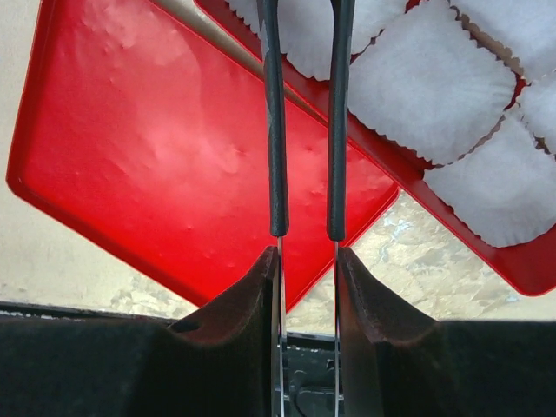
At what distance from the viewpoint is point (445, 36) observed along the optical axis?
193mm

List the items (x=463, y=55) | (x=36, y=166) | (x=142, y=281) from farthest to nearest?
(x=142, y=281) > (x=36, y=166) > (x=463, y=55)

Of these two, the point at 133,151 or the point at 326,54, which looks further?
the point at 133,151

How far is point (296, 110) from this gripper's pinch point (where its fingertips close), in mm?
124

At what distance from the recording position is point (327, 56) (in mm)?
214

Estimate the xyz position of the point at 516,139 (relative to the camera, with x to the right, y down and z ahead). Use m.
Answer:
(0.141, -0.041, 0.211)

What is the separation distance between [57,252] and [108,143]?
14.1cm

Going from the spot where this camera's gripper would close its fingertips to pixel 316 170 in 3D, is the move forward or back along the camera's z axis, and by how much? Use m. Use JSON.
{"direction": "forward", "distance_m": 0.113}

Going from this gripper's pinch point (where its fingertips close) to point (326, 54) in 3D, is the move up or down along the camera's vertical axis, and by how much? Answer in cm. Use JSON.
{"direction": "up", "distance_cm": 10.5}

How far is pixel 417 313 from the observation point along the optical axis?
80 millimetres

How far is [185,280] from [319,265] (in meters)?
0.12

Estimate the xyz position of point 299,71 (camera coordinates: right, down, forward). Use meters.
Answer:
(0.012, -0.076, 0.210)

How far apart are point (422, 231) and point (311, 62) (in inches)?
5.67

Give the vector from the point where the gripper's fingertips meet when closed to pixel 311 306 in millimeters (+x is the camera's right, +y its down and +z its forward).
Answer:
(17, 69, 182)

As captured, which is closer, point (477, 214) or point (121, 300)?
point (477, 214)

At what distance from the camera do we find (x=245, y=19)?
207 mm

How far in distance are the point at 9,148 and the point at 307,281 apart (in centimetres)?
24.9

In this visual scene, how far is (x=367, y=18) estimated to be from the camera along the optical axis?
0.656 feet

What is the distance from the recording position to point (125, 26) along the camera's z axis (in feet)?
0.79

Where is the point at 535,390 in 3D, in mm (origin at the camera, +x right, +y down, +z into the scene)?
(21, 15, 28)

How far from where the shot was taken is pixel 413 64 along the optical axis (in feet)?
0.69

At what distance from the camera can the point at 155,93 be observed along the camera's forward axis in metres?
0.26

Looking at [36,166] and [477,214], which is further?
[36,166]

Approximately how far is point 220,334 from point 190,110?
21.7cm

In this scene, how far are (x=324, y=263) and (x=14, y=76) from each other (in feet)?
0.86

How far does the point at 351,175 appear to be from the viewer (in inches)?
10.15

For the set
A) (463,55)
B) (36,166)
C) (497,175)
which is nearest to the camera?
(463,55)
